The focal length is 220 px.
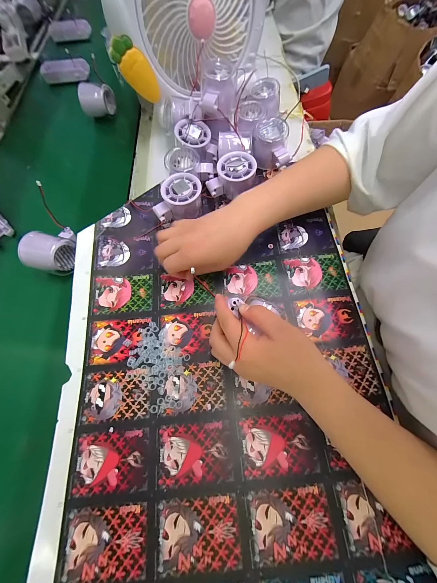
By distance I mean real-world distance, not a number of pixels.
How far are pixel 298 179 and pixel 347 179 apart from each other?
2.64 inches

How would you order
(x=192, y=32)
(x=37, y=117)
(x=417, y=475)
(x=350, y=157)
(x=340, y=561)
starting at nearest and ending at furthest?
(x=417, y=475), (x=340, y=561), (x=350, y=157), (x=192, y=32), (x=37, y=117)

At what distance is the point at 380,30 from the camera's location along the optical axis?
42.20 inches

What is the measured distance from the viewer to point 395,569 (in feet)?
0.678

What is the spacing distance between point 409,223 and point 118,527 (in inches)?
17.28

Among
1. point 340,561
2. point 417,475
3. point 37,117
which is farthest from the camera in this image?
point 37,117

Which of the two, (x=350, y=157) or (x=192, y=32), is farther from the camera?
(x=192, y=32)

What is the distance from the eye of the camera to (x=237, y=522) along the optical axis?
22.3 centimetres

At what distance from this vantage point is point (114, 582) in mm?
212

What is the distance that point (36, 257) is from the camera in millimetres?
329

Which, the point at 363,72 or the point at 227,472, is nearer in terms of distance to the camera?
the point at 227,472

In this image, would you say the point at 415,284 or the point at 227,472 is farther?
the point at 227,472

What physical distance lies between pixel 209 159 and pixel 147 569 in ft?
1.740

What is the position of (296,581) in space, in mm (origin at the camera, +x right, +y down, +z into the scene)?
(73, 269, 207)

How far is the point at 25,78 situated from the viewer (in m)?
0.576

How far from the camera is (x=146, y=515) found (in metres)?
0.229

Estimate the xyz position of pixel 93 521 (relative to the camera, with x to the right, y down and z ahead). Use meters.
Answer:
(-0.128, 0.235, 0.229)

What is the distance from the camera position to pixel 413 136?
23.7cm

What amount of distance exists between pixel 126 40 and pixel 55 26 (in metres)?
0.526

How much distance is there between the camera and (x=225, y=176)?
33.5 centimetres

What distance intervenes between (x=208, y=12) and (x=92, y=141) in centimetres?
32.2

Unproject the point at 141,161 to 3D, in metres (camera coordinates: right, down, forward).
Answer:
(-0.145, -0.246, 0.423)
